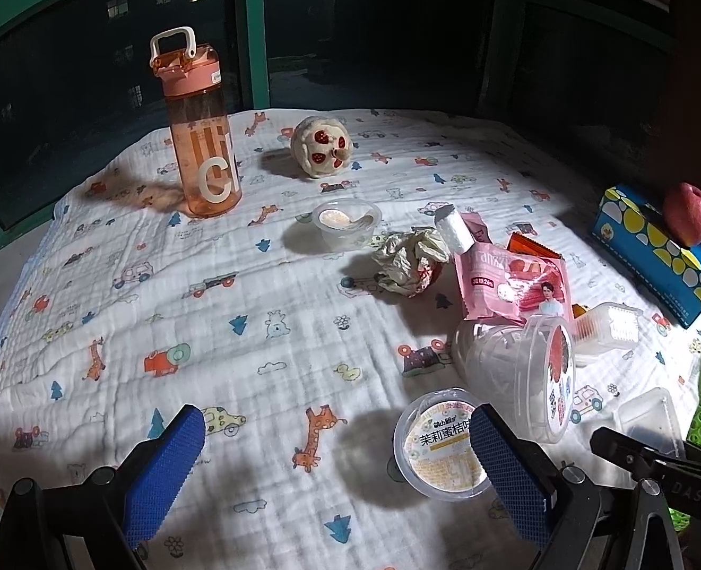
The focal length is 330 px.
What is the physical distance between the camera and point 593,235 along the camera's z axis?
400 mm

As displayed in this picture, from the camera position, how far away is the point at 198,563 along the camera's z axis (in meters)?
0.13

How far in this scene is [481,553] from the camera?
0.461 ft

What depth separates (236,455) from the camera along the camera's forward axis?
18.7cm

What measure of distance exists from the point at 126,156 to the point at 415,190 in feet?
1.64

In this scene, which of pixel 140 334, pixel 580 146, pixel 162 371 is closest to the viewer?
pixel 162 371

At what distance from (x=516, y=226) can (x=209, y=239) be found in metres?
0.38

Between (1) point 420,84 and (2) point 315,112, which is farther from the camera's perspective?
(1) point 420,84

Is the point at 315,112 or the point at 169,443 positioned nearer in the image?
the point at 169,443

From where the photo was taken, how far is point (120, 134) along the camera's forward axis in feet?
1.46

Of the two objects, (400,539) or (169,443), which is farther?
(400,539)

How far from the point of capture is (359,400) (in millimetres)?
222

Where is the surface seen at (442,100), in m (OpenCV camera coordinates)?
(0.234, -0.468, 0.709)

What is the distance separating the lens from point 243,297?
0.28 metres

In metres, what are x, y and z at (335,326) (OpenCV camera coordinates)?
(-0.012, 0.034, 0.269)

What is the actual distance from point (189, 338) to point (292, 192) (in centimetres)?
24.7

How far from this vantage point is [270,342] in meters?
0.25

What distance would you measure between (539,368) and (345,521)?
149 mm

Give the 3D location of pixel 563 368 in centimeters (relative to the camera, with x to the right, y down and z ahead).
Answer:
(14.7, 5.3, 18.4)

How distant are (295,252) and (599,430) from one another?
31.3 cm

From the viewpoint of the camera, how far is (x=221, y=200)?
1.211ft

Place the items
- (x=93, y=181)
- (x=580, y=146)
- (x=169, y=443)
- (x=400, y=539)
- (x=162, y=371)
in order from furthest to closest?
(x=580, y=146)
(x=93, y=181)
(x=162, y=371)
(x=400, y=539)
(x=169, y=443)

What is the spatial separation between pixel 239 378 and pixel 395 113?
64.5cm
